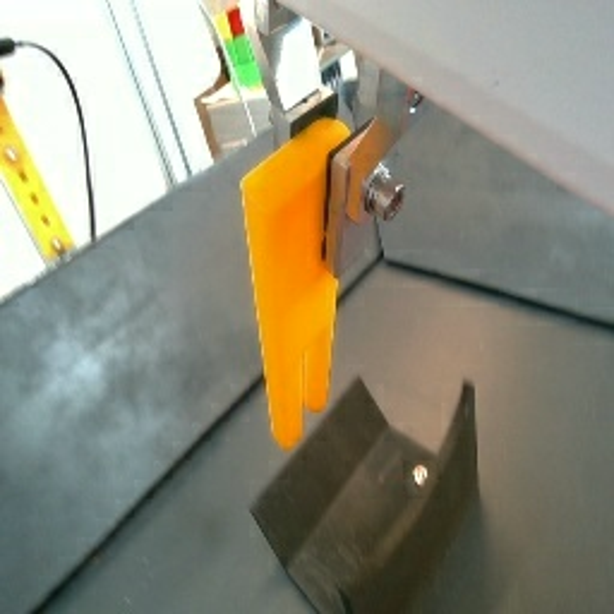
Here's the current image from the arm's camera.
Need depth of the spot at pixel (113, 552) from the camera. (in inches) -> Around 12.7 in.
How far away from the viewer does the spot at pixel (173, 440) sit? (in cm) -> Approximately 36.5 cm.
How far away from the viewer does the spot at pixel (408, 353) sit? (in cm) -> The depth is 37.5 cm.
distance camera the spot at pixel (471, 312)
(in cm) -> 38.5 cm, roughly.
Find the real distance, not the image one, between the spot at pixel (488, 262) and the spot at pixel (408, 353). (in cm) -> It comes to 11.8 cm.
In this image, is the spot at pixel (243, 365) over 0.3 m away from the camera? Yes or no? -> yes
